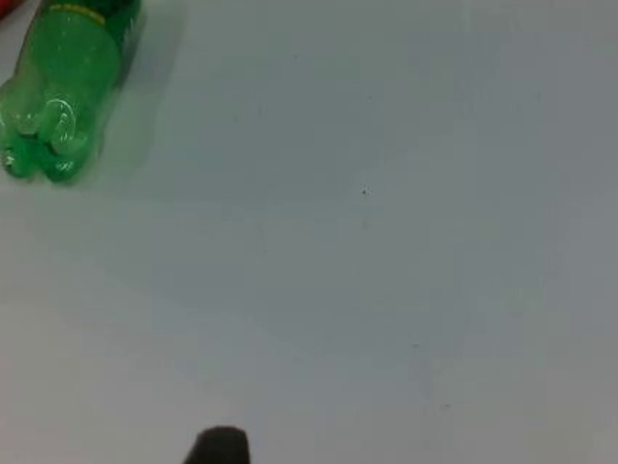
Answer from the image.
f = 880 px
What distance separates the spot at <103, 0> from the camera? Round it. Approx. 0.56 m
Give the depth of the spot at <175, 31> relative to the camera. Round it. Approx. 0.63 m
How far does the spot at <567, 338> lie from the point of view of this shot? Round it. Approx. 0.46 m
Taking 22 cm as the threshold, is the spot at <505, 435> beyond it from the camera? Yes
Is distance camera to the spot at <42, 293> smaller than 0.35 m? No
